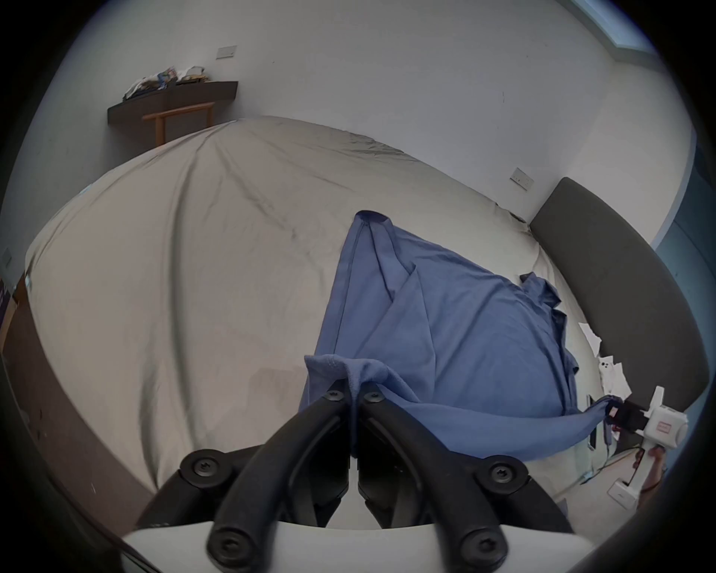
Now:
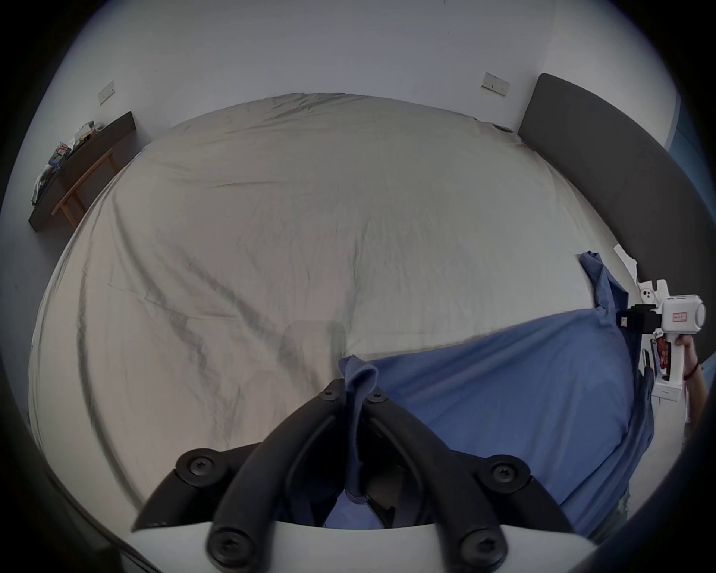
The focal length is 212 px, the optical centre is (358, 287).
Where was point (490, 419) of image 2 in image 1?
[434, 321]
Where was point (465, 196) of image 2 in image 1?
[454, 238]
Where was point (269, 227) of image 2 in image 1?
[343, 207]
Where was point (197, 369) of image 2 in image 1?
[290, 240]
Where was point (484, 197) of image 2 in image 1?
[467, 244]
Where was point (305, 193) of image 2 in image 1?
[365, 202]
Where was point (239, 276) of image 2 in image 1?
[324, 219]
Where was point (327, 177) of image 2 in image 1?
[378, 200]
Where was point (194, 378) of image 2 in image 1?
[286, 243]
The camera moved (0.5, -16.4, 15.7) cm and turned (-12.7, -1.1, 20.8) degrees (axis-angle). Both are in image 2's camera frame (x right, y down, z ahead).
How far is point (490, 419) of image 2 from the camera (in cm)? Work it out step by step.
In image 1: (434, 321)
Lens distortion: too large to triangulate
Depth ~ 13.0 cm
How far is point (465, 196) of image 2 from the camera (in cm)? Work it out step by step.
In image 1: (454, 238)
Lens distortion: too large to triangulate
Depth ~ 29.4 cm
